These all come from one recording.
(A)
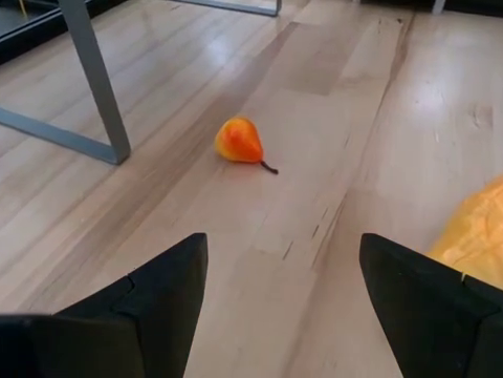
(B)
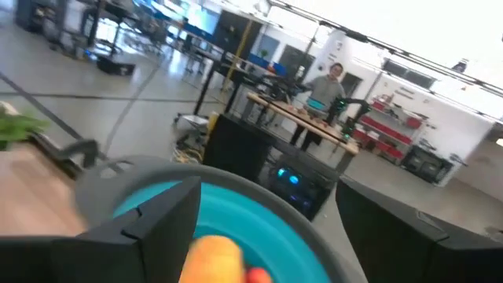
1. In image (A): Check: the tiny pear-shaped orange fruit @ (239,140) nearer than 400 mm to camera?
yes
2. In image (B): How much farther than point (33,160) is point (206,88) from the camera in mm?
2965 mm
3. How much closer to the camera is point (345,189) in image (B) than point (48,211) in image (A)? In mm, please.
128 mm
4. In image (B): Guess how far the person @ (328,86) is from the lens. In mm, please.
3278 mm
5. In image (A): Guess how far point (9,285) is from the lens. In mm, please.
190 mm
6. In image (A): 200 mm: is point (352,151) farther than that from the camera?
yes
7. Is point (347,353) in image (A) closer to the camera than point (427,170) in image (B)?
yes
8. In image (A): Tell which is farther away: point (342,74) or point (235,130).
point (342,74)
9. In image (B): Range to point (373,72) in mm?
4354 mm
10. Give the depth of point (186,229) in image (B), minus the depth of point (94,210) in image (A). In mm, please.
-138 mm
